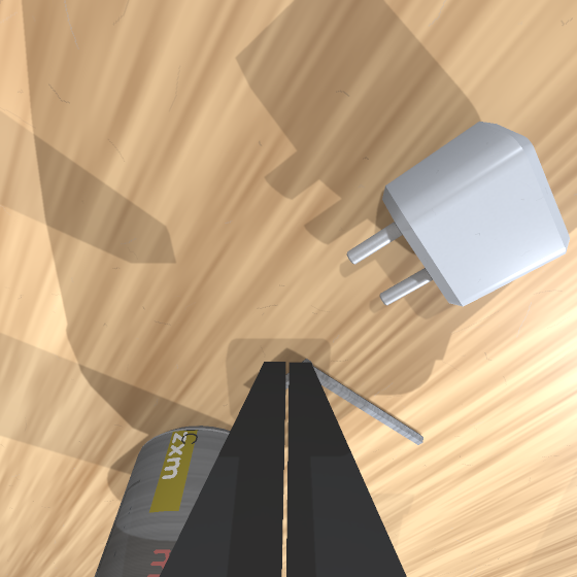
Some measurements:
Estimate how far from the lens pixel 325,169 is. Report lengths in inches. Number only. 4.3
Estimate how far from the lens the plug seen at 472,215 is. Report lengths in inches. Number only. 3.5
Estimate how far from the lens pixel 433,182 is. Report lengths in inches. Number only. 3.6
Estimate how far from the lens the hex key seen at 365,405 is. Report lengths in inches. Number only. 6.3
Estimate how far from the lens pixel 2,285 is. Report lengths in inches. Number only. 5.2
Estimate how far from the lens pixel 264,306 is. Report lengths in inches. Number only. 5.4
